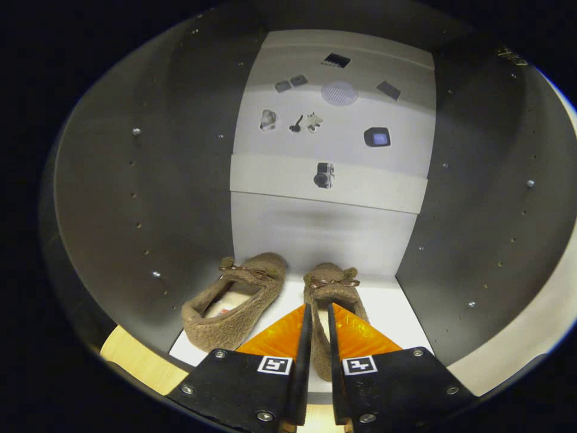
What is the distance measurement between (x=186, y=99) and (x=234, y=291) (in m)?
0.275

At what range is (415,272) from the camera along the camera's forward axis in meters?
0.273

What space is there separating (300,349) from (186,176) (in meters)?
0.232

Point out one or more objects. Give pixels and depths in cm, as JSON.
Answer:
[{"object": "white back panel", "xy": [321, 234], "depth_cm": 34.1}]

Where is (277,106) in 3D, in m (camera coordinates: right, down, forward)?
(-0.026, -0.217, 0.289)

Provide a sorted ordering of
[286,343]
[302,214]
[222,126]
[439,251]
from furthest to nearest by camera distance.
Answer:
[302,214] > [222,126] > [439,251] > [286,343]

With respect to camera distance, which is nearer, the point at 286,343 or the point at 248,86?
the point at 286,343

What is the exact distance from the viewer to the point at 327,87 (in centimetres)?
26.6

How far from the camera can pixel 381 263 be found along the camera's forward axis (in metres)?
0.344

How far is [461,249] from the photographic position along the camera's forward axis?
16.8cm

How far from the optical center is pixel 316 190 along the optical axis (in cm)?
31.7

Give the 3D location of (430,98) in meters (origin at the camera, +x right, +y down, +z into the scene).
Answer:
(0.244, -0.259, 0.227)

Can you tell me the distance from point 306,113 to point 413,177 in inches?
8.65

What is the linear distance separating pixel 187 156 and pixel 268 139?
0.485ft

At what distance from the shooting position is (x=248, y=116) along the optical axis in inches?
11.78

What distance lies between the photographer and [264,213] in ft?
1.134

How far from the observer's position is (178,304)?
7.97 inches
